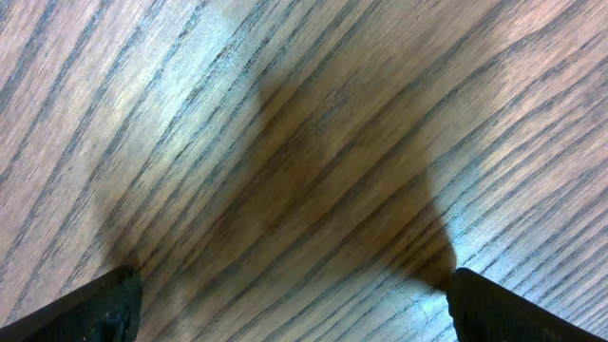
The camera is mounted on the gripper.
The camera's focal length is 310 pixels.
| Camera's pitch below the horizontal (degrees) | 74 |
